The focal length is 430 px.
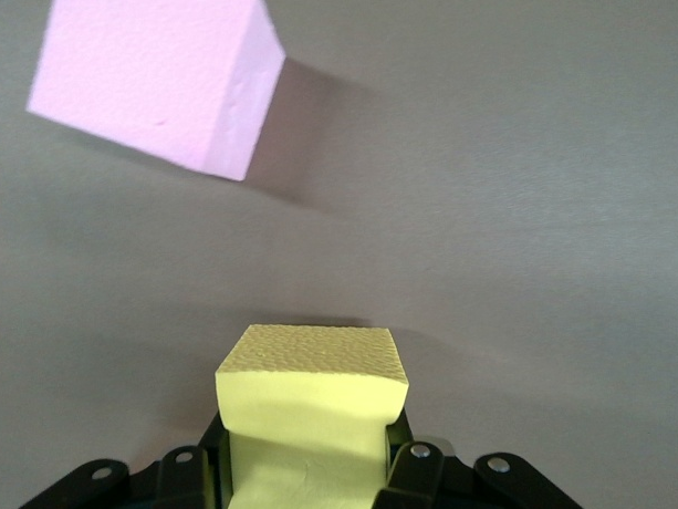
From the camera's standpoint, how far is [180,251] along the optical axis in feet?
0.67

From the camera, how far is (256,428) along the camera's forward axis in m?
0.12

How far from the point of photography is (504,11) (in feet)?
0.62

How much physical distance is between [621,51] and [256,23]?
0.16 metres

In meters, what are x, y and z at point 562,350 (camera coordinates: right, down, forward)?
(0.108, 0.046, 0.205)

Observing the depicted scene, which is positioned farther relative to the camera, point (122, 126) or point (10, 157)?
point (10, 157)

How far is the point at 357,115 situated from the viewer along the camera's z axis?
0.641 ft

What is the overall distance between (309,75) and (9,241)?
166mm

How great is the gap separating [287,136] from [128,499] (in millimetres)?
150

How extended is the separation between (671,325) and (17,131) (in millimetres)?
325

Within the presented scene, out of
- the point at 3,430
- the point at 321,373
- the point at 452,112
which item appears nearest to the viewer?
the point at 321,373

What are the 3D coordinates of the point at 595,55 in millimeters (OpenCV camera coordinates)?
(114, -89, 189)

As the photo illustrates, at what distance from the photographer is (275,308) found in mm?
205

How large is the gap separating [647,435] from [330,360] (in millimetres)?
183

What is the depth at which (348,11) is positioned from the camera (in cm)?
19.0

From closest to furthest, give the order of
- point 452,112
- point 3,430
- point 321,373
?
point 321,373 < point 452,112 < point 3,430

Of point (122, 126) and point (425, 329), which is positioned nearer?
point (122, 126)

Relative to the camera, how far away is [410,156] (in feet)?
0.65

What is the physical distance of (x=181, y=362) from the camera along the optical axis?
0.693ft

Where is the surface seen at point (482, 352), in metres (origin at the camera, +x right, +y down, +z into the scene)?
(0.070, 0.048, 0.207)

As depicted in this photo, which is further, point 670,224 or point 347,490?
point 670,224

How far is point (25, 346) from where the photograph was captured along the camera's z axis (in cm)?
21.4

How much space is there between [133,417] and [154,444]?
0.02 metres
